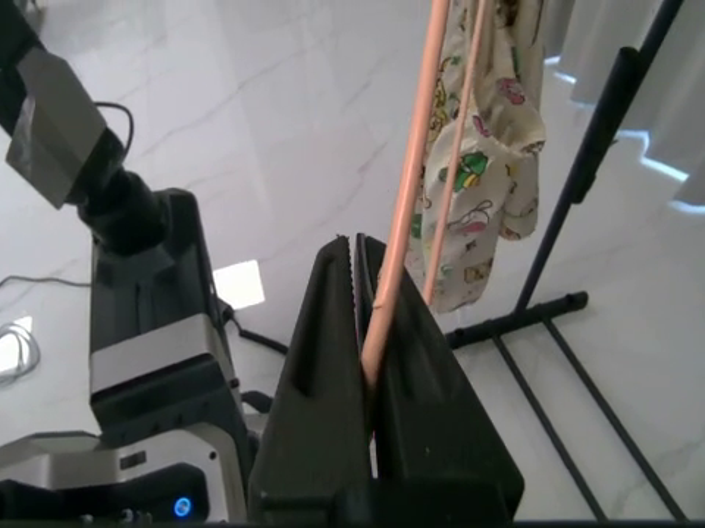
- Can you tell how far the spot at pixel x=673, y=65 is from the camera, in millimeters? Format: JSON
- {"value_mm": 1395}
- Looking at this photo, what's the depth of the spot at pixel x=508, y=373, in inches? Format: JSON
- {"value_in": 47.0}
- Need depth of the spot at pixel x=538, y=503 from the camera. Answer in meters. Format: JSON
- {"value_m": 1.024}
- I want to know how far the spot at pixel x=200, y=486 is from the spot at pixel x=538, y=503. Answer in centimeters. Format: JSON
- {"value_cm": 84.7}
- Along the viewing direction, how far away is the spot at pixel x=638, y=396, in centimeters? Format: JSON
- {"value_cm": 114.4}
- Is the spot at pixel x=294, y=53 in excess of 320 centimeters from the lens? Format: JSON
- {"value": false}
